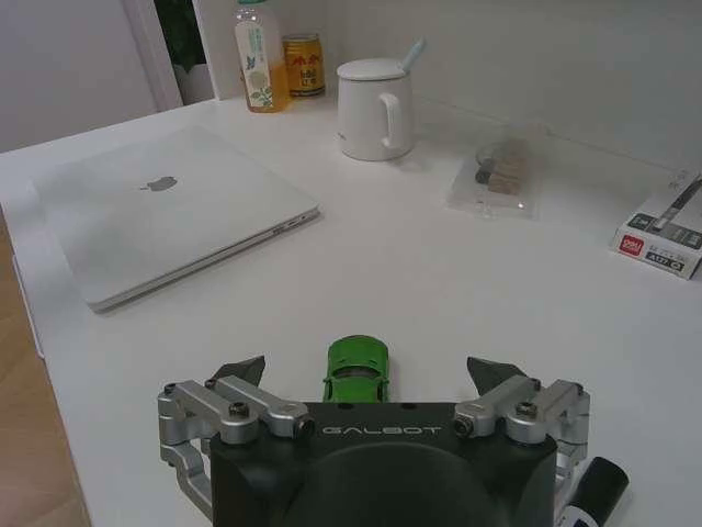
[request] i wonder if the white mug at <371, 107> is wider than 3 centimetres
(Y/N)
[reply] Y
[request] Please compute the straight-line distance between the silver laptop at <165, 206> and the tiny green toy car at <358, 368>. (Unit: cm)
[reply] About 27 centimetres
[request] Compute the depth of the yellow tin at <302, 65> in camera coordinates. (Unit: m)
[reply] About 0.63 metres
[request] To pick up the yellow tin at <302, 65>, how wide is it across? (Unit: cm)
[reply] About 6 centimetres
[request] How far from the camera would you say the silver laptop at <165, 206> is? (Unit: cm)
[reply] About 40 centimetres
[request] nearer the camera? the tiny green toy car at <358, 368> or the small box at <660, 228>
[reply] The tiny green toy car
